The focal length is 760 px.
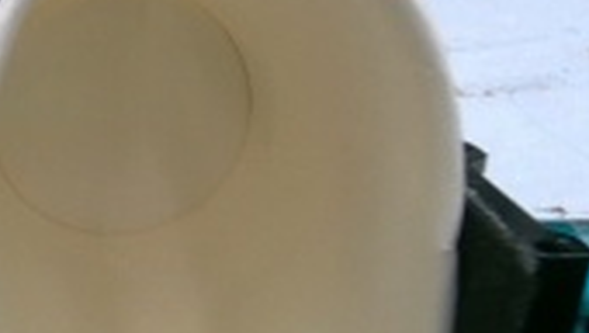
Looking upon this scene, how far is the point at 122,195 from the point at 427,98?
7.9 centimetres

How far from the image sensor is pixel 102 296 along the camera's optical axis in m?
0.141

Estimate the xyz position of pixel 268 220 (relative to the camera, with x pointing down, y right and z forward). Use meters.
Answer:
(0.010, -0.005, 0.139)

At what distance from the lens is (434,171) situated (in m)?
0.096

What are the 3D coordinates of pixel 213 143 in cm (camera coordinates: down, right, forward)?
(-0.4, -1.6, 15.2)

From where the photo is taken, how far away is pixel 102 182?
0.152 metres

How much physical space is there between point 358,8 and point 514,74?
1.247ft

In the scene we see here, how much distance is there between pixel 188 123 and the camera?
15.0 cm

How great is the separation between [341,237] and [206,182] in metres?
0.047

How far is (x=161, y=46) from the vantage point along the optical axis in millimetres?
139

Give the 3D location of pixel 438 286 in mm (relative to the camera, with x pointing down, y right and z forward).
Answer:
(15, 17, 98)

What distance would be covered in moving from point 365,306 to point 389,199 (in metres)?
0.017

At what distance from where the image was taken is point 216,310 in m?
0.141

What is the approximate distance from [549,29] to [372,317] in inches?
17.94

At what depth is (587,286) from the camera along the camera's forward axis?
9.2 centimetres

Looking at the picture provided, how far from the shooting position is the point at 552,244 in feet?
0.297

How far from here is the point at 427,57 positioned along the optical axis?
0.093 meters

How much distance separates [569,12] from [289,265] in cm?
47.1
